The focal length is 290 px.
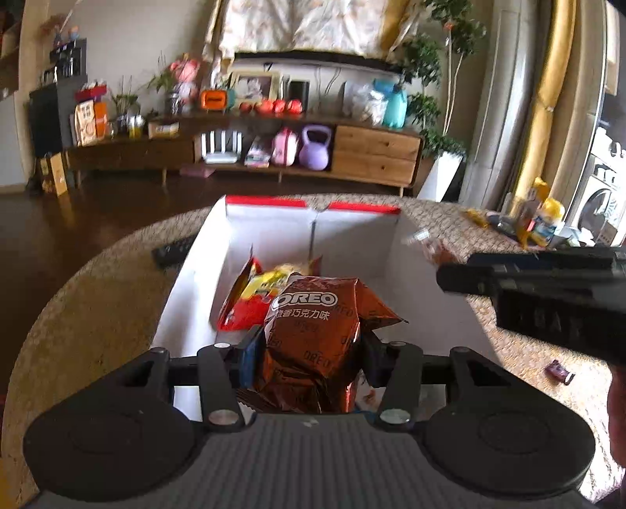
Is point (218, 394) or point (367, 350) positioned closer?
point (218, 394)

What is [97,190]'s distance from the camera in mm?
1630

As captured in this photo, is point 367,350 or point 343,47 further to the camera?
point 343,47

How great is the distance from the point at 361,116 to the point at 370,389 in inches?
62.85

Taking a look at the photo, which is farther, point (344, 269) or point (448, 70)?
point (448, 70)

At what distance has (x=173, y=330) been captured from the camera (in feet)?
0.571

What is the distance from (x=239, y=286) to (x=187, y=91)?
6.018ft

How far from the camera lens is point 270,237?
33.5 cm

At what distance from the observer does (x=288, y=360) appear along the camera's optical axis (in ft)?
0.362

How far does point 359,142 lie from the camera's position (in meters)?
1.520

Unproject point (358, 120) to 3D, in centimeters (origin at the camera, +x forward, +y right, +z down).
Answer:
(153.3, 27.8, -80.9)

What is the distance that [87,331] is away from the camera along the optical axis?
256 mm

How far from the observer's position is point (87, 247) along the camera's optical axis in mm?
1166

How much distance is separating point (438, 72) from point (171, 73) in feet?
5.535

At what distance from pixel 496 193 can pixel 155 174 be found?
2292mm

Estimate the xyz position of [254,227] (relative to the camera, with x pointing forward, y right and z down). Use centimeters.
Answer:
(32.7, -6.3, -3.9)

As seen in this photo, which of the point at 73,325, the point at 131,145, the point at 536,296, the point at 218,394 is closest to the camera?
the point at 218,394

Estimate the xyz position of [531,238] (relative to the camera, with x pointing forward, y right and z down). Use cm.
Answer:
(54.1, 51.4, -5.4)

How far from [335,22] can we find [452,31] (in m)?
0.691

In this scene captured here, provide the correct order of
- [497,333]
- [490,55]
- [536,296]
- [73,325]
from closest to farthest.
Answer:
[536,296] → [73,325] → [497,333] → [490,55]

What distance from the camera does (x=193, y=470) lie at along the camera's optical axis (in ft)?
0.140

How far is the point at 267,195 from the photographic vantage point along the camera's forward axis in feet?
5.425

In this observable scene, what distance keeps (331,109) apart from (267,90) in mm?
437
